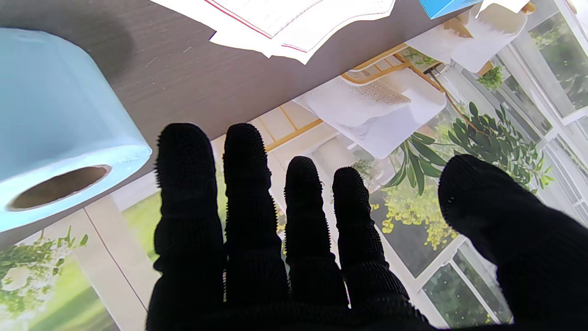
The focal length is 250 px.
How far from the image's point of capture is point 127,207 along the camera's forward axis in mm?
406

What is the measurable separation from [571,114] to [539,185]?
37.9 cm

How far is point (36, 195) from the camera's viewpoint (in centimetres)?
12.8

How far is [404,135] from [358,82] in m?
0.166

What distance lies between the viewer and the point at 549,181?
2.098 ft

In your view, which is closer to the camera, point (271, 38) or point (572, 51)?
point (271, 38)

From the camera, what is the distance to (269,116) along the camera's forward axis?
0.508 metres

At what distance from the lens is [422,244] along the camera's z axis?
1.613 ft

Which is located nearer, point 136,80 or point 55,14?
point 55,14

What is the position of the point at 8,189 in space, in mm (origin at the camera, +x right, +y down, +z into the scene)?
(-111, 10, 93)

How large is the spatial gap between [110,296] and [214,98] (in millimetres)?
342

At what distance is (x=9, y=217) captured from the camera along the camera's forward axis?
0.405ft

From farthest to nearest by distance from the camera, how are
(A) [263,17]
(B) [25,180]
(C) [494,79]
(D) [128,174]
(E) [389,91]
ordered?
(C) [494,79] > (E) [389,91] > (A) [263,17] > (D) [128,174] > (B) [25,180]

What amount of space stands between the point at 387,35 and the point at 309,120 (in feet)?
0.782

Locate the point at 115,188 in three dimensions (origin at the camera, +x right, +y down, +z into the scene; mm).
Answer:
(-291, 40, 392)

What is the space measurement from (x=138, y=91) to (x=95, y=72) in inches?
2.85

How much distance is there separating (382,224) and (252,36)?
0.408 meters

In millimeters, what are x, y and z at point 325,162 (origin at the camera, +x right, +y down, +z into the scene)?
(50, 0, 501)

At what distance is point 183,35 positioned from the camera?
0.172 m

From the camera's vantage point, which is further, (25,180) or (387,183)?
(387,183)

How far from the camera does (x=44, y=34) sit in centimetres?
11.3

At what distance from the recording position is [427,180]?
0.537 meters

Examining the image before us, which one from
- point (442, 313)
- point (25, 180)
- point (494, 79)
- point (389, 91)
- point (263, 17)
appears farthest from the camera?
point (494, 79)
